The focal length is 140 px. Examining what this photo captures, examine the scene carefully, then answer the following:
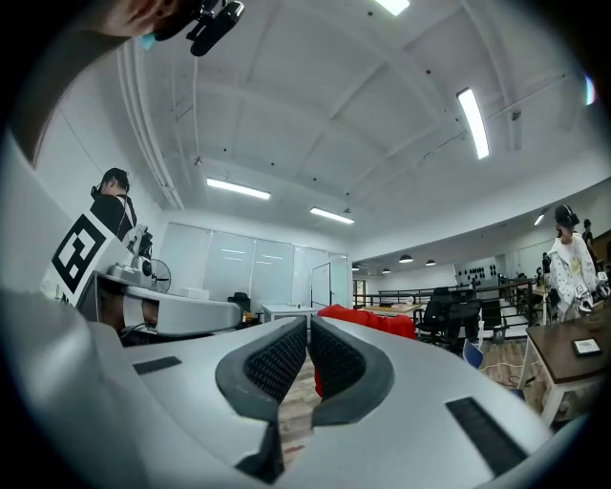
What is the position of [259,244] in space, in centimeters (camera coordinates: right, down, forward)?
(-131.8, 0.6, 380.4)

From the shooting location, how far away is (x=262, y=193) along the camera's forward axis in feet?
8.835

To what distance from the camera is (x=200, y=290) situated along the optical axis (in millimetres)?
2327

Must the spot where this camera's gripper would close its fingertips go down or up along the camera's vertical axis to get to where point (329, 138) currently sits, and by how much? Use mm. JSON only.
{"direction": "up", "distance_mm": 2144}

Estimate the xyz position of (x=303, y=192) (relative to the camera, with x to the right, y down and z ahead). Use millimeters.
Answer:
(-123, -1428, 3789)

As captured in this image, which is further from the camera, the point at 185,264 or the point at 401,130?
the point at 185,264

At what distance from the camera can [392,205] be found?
3.997m

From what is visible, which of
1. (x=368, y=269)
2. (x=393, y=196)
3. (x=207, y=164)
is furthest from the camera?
(x=368, y=269)

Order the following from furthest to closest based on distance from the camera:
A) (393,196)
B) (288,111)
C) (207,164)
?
1. (393,196)
2. (207,164)
3. (288,111)

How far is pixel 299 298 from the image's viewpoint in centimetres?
398.6

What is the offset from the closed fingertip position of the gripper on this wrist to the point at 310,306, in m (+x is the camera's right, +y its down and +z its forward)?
(0.100, 1.777, 3.991)

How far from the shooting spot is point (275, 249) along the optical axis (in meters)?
3.990

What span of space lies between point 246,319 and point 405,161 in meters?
5.030

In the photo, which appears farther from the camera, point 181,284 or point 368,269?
point 368,269

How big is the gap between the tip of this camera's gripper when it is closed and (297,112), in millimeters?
2998

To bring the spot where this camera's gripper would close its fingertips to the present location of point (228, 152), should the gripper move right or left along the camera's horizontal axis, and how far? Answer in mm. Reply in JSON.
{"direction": "left", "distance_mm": 1766}

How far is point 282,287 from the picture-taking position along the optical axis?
3.832 meters

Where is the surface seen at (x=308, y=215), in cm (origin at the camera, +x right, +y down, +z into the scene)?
(4.1, -99.2, 478.8)

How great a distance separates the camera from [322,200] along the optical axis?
407.5 cm

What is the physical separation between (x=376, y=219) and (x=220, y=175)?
15.742 feet

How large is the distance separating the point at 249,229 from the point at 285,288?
1914 mm

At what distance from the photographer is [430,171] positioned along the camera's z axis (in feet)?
8.876

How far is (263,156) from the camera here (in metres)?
2.859

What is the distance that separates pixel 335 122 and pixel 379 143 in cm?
101.7

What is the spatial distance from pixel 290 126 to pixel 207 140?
5.960 feet

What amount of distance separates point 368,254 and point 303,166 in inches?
132.68

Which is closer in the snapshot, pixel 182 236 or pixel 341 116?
pixel 341 116
